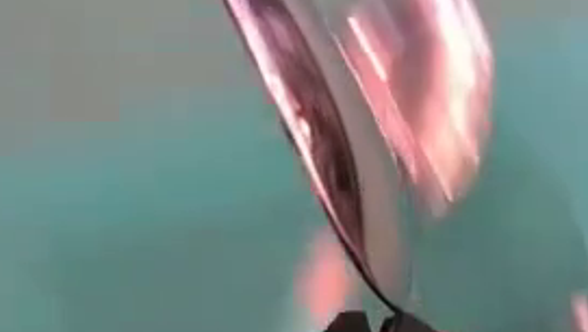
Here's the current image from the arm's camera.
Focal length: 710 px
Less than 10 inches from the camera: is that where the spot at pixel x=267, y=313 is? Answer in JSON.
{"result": true}
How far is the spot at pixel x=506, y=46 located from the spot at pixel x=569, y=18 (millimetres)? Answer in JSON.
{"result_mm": 22}
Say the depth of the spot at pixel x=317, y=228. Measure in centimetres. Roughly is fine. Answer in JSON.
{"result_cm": 23}
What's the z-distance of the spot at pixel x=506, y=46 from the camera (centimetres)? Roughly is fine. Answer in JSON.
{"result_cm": 23}
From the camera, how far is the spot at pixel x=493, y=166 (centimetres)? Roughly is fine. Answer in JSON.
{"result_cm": 22}
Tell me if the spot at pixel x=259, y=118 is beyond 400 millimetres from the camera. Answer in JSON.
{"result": false}
